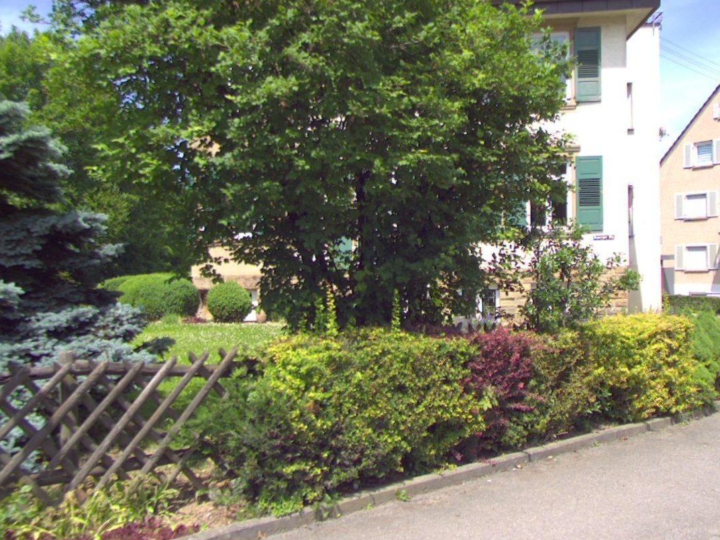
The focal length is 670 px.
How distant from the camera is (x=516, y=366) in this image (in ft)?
16.1

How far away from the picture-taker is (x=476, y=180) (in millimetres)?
5162

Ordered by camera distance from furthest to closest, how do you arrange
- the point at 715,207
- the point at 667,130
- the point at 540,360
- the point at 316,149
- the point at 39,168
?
1. the point at 715,207
2. the point at 667,130
3. the point at 39,168
4. the point at 540,360
5. the point at 316,149

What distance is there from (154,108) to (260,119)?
744 millimetres

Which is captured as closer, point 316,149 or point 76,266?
point 316,149

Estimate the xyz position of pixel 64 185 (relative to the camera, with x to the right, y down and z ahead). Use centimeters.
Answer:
(-232, -64, 513)

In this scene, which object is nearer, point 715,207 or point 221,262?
point 221,262

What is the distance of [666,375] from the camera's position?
6.33m

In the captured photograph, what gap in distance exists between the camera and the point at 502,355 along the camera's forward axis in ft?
16.0

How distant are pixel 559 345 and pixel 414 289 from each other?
136 centimetres

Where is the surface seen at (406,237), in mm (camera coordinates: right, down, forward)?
(388, -266, 5698)

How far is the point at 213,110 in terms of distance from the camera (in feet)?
13.7

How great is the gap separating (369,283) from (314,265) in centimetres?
49

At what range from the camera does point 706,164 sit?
120 feet

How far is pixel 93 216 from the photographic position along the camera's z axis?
222 inches

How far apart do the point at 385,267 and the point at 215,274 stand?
1264 mm

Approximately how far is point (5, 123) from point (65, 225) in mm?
783

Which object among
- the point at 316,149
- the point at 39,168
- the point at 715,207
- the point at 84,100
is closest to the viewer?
the point at 316,149

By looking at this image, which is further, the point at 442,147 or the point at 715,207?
the point at 715,207

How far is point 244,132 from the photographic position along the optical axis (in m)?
4.13

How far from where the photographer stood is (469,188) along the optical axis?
537cm

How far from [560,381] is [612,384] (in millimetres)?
445

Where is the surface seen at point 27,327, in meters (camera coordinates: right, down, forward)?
(-2.37, 0.40, 4.65)
